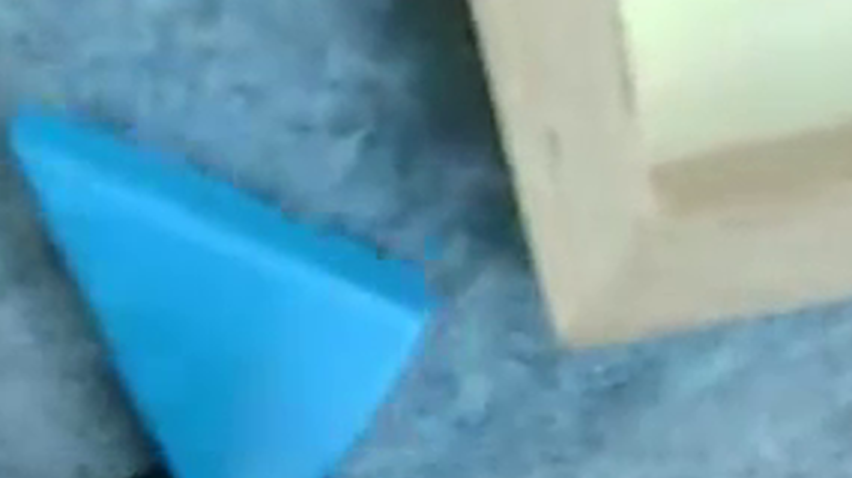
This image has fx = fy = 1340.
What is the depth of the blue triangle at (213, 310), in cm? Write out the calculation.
True size ≈ 2.0 cm
Opposite edges: (114, 360), (354, 240)
Size in pixels = √((354 − 114)² + (360 − 240)²) = 268 px
Distance from the camera = focal length × true size / size in pixels = 1340 × 2.0 / 268 = 10.0 cm
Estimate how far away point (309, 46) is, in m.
0.098
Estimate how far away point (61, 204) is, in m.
0.100
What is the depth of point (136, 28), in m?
0.099
